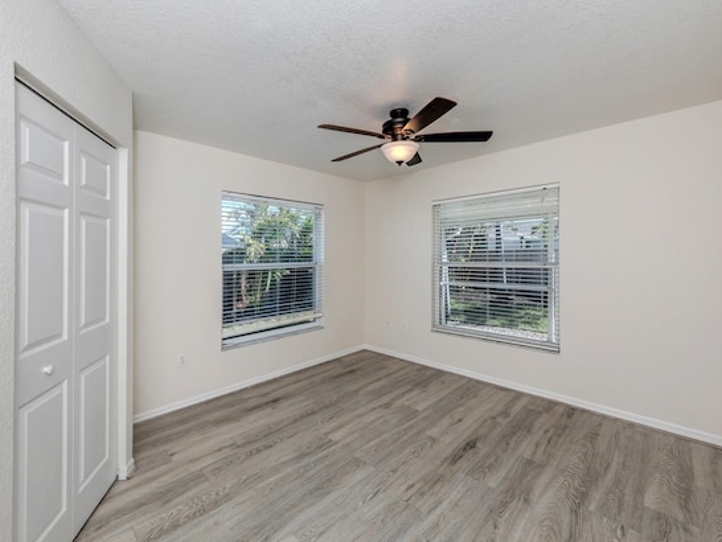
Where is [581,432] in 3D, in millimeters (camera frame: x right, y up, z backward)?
(1758, -1291, -2556)

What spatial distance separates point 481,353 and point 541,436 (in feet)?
4.17

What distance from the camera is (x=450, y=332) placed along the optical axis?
4050mm

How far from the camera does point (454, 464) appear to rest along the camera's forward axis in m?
2.22

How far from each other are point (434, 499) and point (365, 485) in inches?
16.5

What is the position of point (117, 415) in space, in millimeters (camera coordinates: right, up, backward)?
(-1495, -896, -2116)

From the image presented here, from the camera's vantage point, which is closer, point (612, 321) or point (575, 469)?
point (575, 469)

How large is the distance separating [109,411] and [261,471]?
3.21 ft

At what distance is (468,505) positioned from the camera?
1839mm

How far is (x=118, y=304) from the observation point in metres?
2.13

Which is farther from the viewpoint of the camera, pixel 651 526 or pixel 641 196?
pixel 641 196

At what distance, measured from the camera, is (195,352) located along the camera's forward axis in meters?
3.36

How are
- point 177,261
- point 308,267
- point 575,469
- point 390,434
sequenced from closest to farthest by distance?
point 575,469 → point 390,434 → point 177,261 → point 308,267

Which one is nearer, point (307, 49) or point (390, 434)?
point (307, 49)

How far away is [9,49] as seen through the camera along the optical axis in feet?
4.05

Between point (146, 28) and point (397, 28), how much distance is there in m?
1.23

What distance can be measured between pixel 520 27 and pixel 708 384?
2859 millimetres

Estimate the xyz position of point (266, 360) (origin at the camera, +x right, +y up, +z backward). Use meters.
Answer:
(-1.08, -1.04, -3.90)

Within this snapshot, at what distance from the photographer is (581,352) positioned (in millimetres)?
3010

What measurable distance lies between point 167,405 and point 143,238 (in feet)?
5.02

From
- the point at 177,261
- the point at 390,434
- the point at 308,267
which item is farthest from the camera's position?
the point at 308,267

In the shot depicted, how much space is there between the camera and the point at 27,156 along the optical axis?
1.38 meters

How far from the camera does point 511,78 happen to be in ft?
6.87
